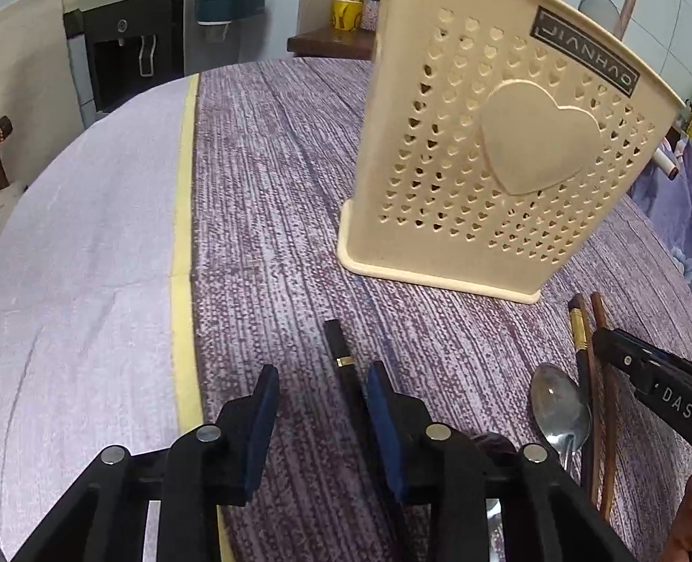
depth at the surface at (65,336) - 11.8 cm
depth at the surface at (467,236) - 15.3 cm
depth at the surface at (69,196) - 17.7 cm
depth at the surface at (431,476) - 6.4 cm
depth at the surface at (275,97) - 31.0 cm
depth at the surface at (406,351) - 15.0 cm
